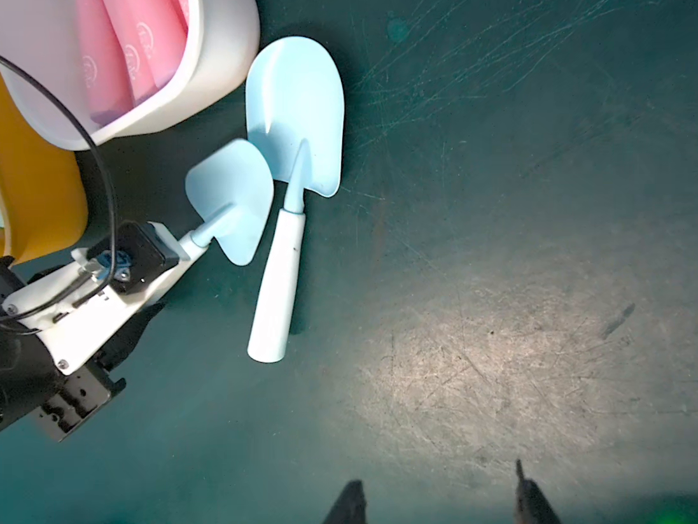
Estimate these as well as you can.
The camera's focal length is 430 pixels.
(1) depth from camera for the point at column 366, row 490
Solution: 33.9 cm
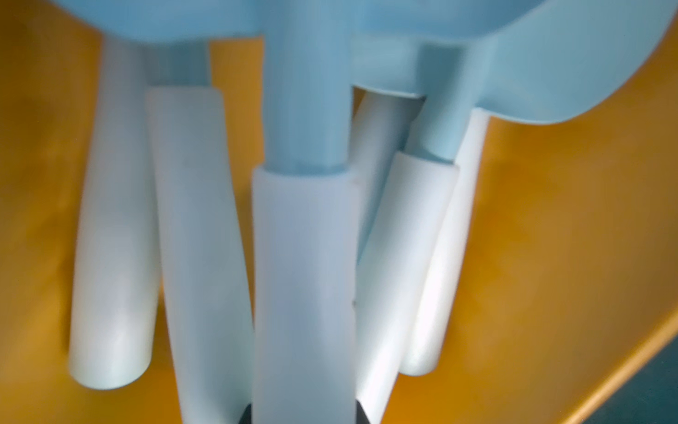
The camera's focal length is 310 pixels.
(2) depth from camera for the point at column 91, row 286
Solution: 8.3 cm
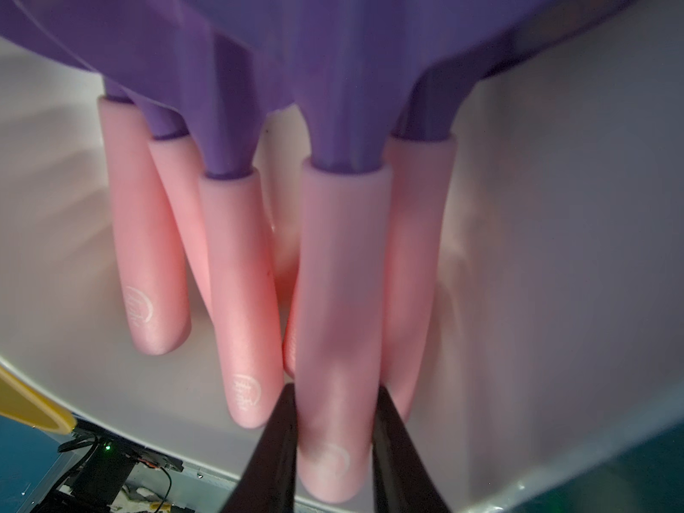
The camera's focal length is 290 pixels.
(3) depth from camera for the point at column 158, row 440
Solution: 11.5 cm
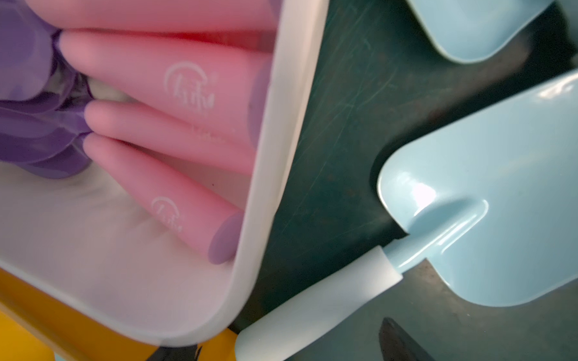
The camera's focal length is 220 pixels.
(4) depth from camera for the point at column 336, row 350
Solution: 13.8 cm
